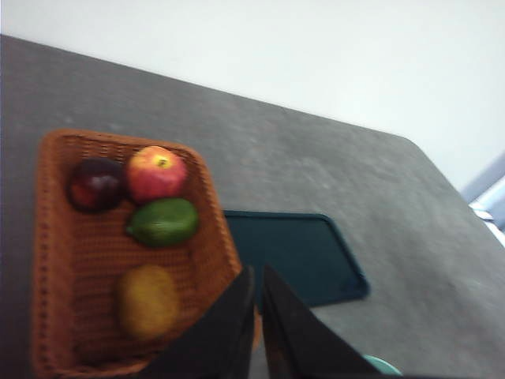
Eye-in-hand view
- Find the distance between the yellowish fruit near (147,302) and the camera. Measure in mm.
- about 327 mm
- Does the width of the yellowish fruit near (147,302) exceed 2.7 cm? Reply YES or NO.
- YES
